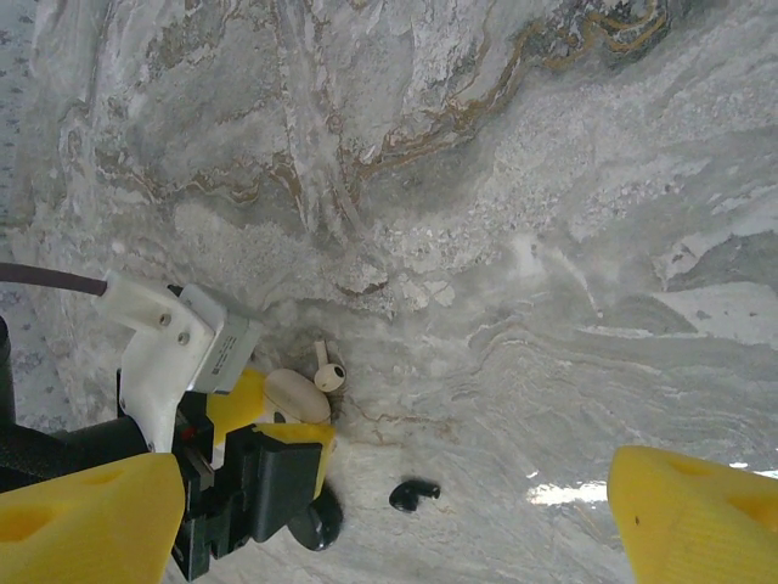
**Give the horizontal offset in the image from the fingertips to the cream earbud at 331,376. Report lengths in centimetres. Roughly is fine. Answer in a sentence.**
In the left-right direction, the cream earbud at 331,376 is displaced from the claw by 3 cm to the left.

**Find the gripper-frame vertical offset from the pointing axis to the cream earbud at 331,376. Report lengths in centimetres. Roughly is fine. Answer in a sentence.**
The up/down move of the end effector in its own frame that lines it up with the cream earbud at 331,376 is 9 cm down.

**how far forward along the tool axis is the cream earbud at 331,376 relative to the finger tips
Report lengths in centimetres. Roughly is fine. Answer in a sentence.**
Along where the gripper points, the separation between its tips and the cream earbud at 331,376 is 16 cm.

